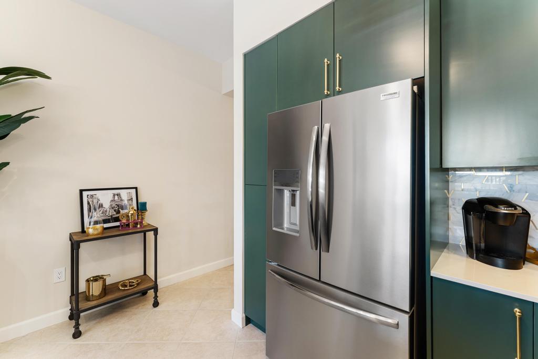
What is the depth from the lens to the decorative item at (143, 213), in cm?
253.8
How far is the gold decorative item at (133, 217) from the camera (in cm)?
242.4
